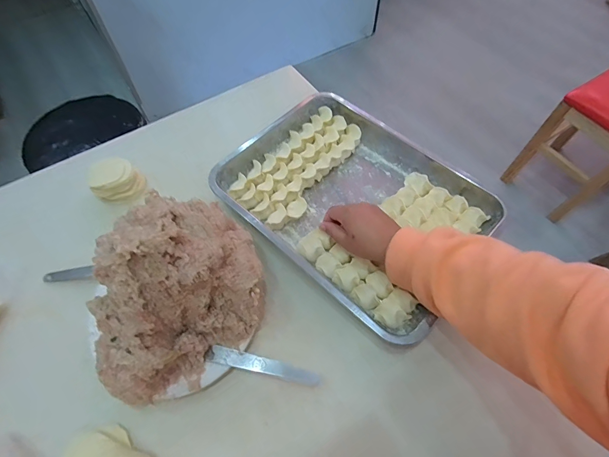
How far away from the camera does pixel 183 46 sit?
1.611 metres

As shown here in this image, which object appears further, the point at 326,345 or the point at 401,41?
the point at 401,41

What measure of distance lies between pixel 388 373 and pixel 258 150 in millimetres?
403

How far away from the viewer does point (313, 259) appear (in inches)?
19.85

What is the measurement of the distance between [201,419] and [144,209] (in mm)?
262

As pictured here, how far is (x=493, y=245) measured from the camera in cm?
35.4

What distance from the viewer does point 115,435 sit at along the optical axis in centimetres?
40.0

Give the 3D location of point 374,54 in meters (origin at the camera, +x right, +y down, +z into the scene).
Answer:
(0.409, -1.012, 2.011)

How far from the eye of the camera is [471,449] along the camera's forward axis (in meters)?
0.402

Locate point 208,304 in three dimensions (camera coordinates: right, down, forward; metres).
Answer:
(-0.119, 0.094, 0.426)

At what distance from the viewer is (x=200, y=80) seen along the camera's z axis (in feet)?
5.674

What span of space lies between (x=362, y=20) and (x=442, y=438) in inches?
82.75

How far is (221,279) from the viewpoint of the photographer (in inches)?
16.62

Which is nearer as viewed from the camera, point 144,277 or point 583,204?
point 144,277

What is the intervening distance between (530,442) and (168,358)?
1.404ft

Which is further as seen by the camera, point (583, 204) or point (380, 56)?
point (380, 56)

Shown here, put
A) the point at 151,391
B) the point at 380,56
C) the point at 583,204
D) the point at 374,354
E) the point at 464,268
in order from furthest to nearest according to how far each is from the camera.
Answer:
1. the point at 380,56
2. the point at 583,204
3. the point at 374,354
4. the point at 151,391
5. the point at 464,268

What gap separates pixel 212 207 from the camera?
474mm

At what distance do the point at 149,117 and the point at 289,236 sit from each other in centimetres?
145.9

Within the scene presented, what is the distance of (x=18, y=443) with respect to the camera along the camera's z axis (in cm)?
39.4

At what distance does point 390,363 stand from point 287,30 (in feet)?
6.076

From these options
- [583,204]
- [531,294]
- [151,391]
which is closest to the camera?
[531,294]

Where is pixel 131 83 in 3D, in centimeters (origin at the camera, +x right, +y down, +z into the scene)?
(-79.4, -66.3, 158.0)
